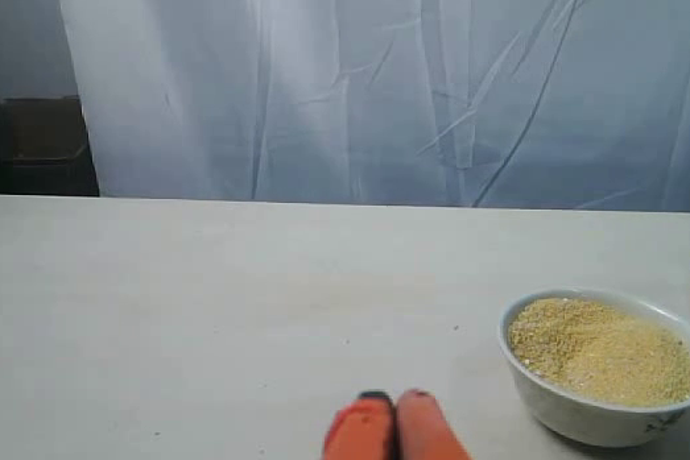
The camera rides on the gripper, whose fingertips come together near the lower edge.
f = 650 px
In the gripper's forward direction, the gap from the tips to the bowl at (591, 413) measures 21 cm.
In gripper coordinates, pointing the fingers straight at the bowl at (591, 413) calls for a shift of 11 cm to the right and 13 cm down.
